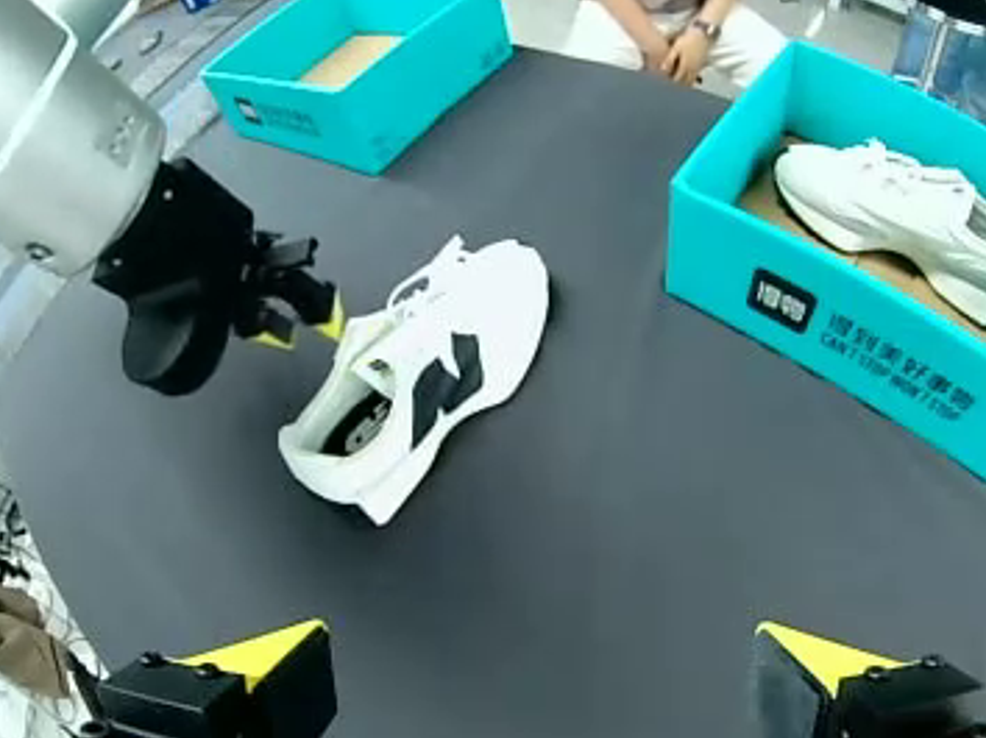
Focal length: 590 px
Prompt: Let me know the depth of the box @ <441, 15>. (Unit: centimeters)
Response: About 59.0 centimeters.

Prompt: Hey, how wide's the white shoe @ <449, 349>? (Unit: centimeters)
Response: About 12.0 centimeters.

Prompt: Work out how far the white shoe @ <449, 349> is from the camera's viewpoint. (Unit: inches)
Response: About 18.4 inches.

